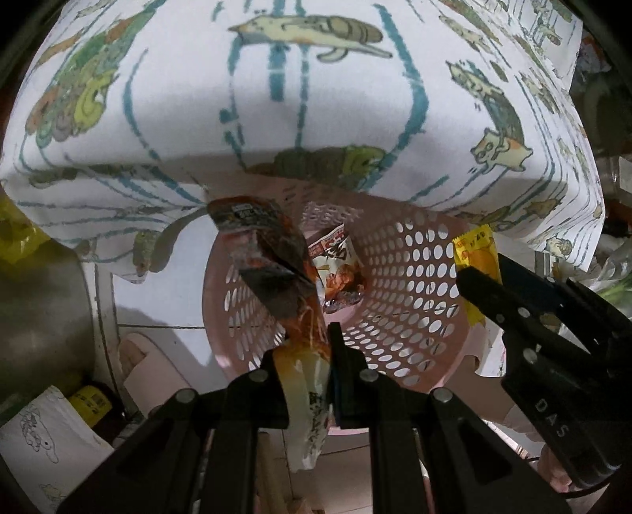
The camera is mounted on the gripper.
**Need the farther of the pink basket at 415,277 and the surface at 198,162 from the camera.**
The pink basket at 415,277

**Need the farther of the surface at 348,213 and the surface at 369,380 from the camera.**
The surface at 348,213

**Need the farther of the surface at 376,384 and the surface at 337,454 from the camera.**
The surface at 337,454

**Estimate depth: the orange wrapper at 292,308.**
88mm

**What's the distance from my viewpoint to the surface at 321,376?**
80mm

